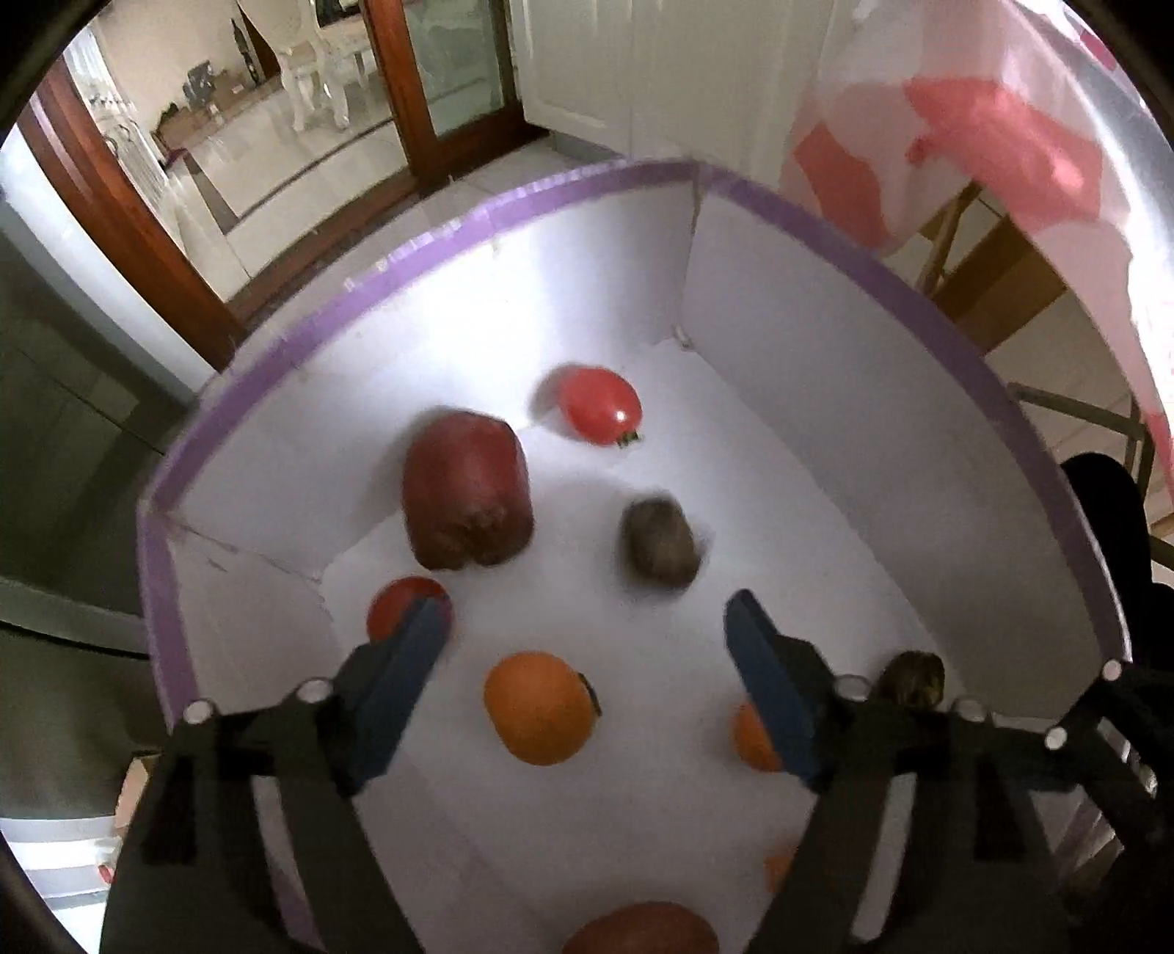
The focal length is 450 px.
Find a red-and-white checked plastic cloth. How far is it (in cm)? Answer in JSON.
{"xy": [878, 164], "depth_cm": 8.3}
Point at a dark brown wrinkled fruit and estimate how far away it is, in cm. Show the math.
Pixel: (467, 481)
Edge pixels: (454, 411), (474, 563)
Size in pixels = sqrt((474 - 454)^2 + (563 - 411)^2) = 153 px
True size ≈ 5.7 cm
Distance from the camera = focal length * true size / size in pixels = 450 * 5.7 / 153 = 16.8 cm
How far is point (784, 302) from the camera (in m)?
0.153
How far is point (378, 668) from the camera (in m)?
0.078
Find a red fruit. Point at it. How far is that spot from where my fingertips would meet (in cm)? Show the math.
Where the fingertips would meet: at (584, 600), depth ≈ 13.1 cm
Red fruit: at (596, 402), depth ≈ 18.8 cm
Forward = object depth - fingertip depth = 18.8 - 13.1 = 5.7 cm
Right of the fingertips ≈ 0.5 cm
Down from the fingertips ≈ -6.8 cm
Straight-line distance = sqrt(forward^2 + right^2 + down^2) = sqrt(5.7^2 + 0.5^2 + (-6.8)^2) = 8.9 cm
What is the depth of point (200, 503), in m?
0.109
